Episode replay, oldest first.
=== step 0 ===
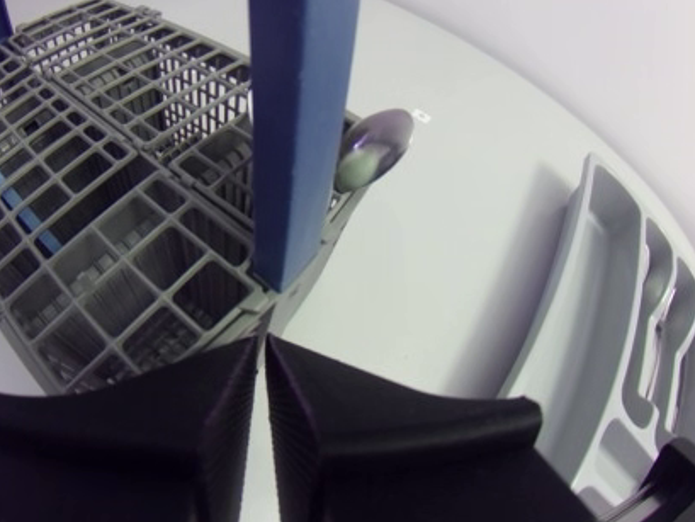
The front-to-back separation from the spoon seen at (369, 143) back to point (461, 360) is 108 millimetres.
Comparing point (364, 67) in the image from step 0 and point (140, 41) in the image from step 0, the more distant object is point (364, 67) in the image from step 0.
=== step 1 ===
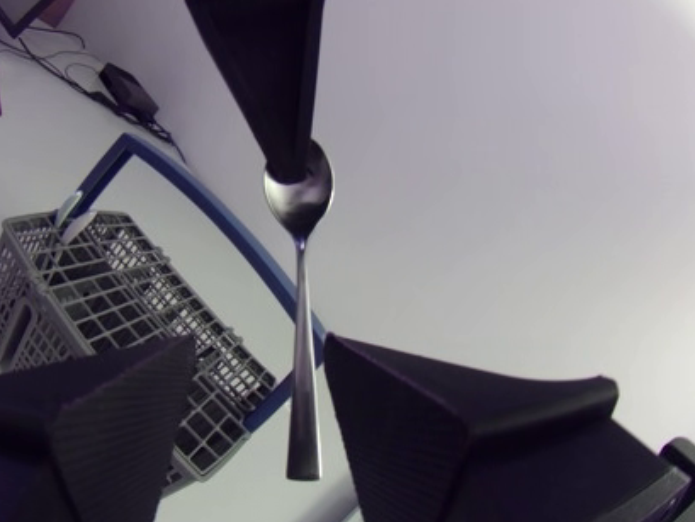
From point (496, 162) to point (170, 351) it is 751 millimetres.
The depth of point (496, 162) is 722 millimetres.
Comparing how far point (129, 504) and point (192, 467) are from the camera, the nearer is point (129, 504).
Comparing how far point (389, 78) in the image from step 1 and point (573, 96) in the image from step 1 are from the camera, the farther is point (389, 78) in the image from step 1.
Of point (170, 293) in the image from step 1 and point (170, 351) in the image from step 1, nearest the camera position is point (170, 351) in the image from step 1.
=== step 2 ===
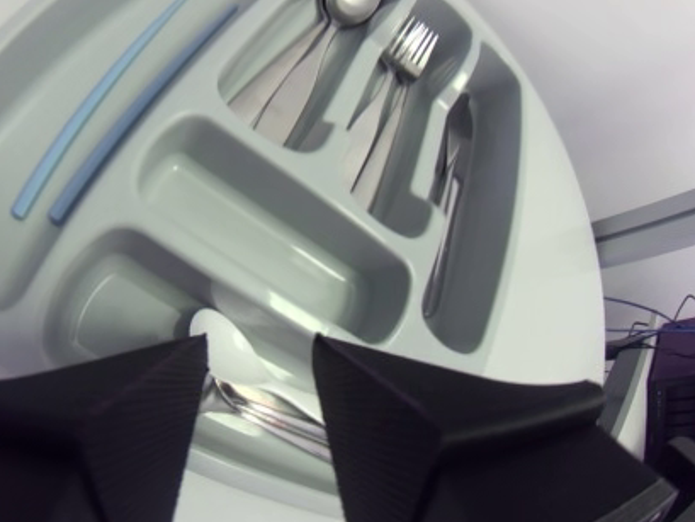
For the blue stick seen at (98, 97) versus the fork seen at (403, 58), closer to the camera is the blue stick.
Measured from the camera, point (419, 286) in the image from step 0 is 267 millimetres away.
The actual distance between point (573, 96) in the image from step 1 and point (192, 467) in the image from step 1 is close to 876 millimetres.
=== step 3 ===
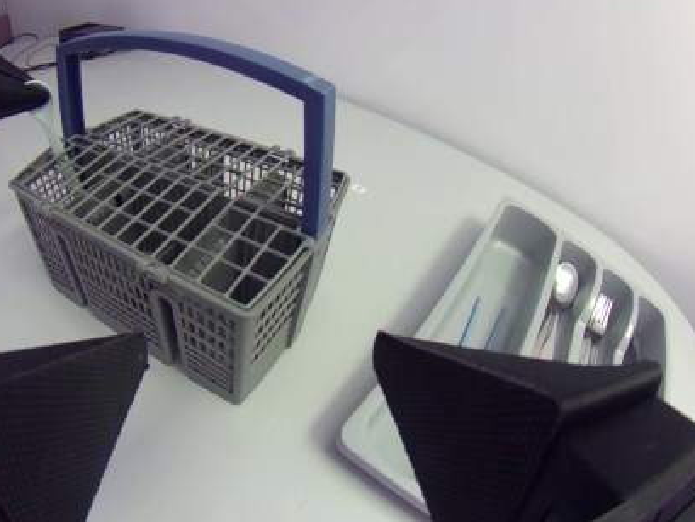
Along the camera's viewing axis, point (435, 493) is 75 millimetres out.
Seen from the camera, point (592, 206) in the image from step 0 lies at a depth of 363 millimetres.
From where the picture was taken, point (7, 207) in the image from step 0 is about 90 millimetres away.
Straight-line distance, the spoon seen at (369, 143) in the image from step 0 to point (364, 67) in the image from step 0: 301 millimetres.
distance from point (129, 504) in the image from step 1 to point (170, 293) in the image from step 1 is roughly 251 millimetres
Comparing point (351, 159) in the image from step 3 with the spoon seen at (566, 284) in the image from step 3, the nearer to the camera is the spoon seen at (566, 284) in the image from step 3.
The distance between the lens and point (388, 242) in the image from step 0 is 278 millimetres.
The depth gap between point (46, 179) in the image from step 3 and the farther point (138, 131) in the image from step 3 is 64 millimetres.
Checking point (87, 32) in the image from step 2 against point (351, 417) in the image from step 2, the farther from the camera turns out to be point (87, 32) in the image from step 2.
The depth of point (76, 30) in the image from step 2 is 129 millimetres.
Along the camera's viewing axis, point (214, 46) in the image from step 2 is 136 millimetres out.
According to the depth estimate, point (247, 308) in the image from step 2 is 142 millimetres from the camera.
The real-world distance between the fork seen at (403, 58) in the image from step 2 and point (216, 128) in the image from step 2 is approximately 194 millimetres.
